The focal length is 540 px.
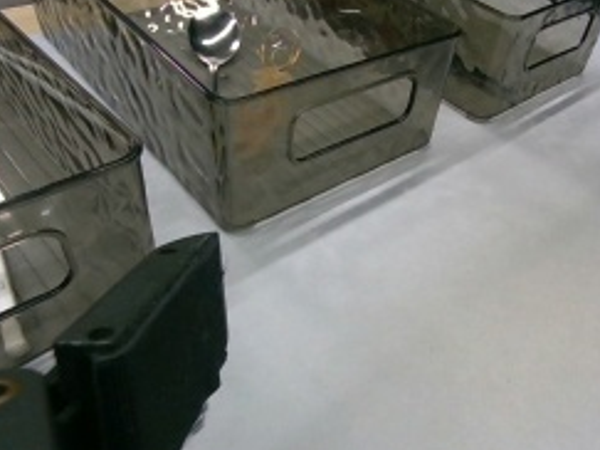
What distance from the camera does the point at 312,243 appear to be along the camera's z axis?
271 millimetres

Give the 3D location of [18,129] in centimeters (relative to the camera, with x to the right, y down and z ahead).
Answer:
(-15.3, -5.2, 31.9)

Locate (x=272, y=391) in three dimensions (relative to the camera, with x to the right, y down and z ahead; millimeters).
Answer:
(-10, 65, 213)

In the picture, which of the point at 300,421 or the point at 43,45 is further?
the point at 43,45

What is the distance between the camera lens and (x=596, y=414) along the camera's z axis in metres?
0.21

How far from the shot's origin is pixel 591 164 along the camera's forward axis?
33.2cm

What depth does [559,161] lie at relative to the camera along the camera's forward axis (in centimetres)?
33.3

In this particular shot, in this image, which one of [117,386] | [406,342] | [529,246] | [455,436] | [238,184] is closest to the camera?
[117,386]

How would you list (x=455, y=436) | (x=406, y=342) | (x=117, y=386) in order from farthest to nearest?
(x=406, y=342) > (x=455, y=436) > (x=117, y=386)

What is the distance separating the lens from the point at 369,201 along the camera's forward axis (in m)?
0.29

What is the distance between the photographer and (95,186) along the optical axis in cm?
18.9

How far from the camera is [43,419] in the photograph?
5.9cm

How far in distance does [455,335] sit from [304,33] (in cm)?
26.5

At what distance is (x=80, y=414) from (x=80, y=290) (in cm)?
15.8

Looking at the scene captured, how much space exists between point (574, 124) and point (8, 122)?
362 mm

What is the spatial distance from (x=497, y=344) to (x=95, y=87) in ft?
0.93

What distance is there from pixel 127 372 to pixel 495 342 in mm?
201

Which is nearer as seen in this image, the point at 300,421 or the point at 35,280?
the point at 300,421

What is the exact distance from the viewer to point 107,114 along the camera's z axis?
0.21 metres

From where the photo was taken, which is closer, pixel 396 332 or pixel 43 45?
pixel 396 332

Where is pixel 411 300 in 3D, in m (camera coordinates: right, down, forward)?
(0.052, 0.035, 0.247)

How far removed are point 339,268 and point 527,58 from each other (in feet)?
0.66

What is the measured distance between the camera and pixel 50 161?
302 millimetres
